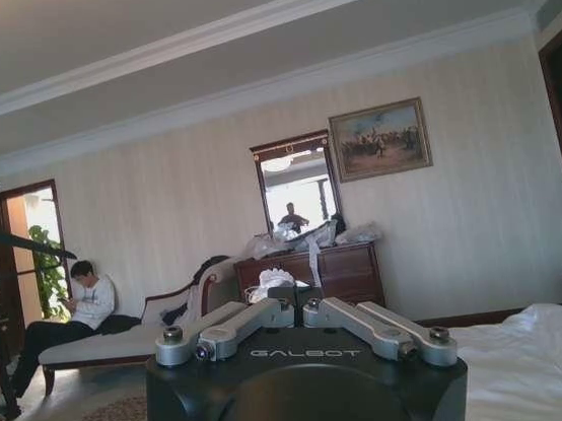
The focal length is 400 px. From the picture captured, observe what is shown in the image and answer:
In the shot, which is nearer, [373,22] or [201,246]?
[373,22]

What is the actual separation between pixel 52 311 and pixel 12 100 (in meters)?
3.05

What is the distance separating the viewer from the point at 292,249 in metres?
3.35

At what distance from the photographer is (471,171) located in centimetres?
337.8

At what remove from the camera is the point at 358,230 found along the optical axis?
318.4 cm

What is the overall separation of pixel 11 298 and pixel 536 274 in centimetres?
542.2

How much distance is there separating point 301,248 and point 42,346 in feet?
8.40

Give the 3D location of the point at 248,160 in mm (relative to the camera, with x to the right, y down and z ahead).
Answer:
(-320, -484, 3858)

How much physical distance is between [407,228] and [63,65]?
3104 millimetres

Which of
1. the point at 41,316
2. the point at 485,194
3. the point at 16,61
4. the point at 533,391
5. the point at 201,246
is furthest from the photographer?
the point at 41,316

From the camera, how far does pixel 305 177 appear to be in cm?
368.1

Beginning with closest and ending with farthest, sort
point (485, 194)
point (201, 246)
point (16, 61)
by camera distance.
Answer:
1. point (16, 61)
2. point (485, 194)
3. point (201, 246)

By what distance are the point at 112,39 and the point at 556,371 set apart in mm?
3034

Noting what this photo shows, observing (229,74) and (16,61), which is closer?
(16,61)

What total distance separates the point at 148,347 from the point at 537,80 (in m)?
3.84

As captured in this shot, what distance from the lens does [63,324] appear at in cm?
376.2

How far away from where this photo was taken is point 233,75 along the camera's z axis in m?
3.51

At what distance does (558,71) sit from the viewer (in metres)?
3.08

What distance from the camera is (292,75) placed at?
372.3cm

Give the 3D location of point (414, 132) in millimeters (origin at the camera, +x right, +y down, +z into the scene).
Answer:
(1166, -684, 3479)

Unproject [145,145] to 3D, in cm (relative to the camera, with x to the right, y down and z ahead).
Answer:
(-142.5, -68.4, 413.5)

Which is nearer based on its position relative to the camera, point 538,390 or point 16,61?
point 538,390

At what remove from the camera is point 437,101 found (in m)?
3.43
